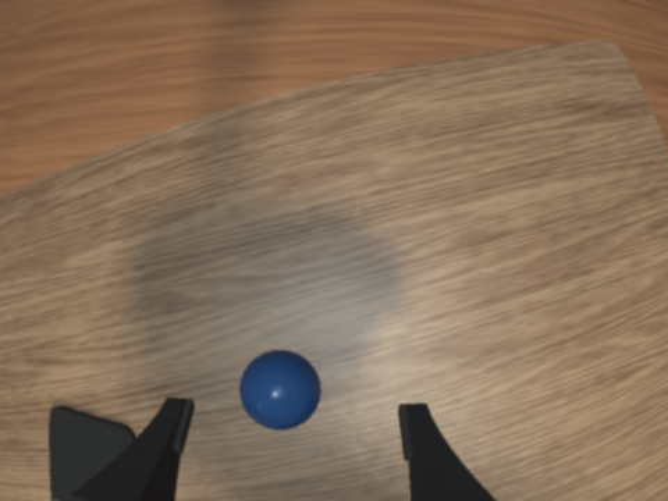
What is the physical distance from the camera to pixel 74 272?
0.838 ft

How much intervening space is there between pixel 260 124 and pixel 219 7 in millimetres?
115

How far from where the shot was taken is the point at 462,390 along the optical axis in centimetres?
23.0

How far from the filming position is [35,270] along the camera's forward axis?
0.846ft

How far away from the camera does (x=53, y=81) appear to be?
28.6 cm

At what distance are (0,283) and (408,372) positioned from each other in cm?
30.1

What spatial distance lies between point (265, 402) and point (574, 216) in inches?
8.37

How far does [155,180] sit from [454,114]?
198 mm

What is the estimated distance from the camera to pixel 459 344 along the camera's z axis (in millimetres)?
234

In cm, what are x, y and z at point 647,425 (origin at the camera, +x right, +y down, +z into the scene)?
(21.0, 11.6, 21.6)

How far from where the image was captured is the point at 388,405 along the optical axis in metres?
0.23

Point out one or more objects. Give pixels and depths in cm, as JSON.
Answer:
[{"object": "ball", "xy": [280, 390], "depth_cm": 19.5}]

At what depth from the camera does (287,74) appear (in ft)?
0.89

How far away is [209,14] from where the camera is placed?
0.28m

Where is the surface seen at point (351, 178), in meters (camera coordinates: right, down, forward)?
(0.010, -0.043, 0.254)
